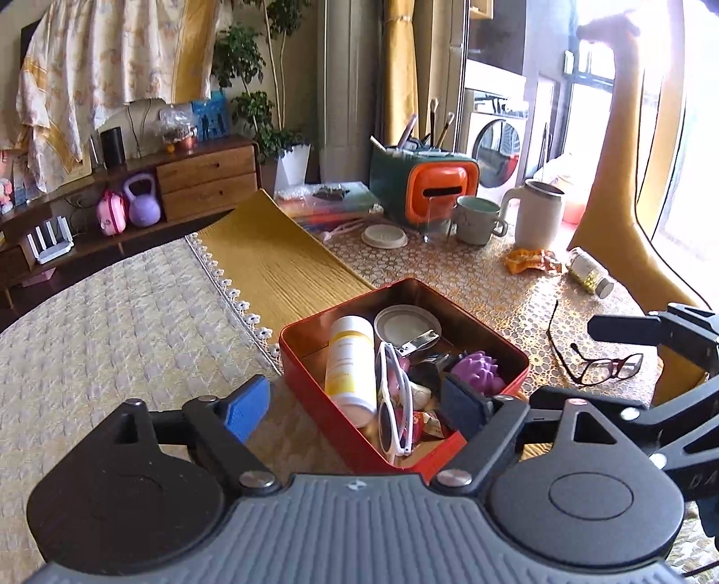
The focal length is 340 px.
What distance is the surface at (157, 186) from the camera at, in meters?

1.35

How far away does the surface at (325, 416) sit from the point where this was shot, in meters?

0.27

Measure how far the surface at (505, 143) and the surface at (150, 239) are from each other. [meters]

2.16

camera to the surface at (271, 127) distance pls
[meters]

1.59

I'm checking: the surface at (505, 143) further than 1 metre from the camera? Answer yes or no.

yes

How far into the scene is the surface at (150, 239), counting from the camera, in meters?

1.43

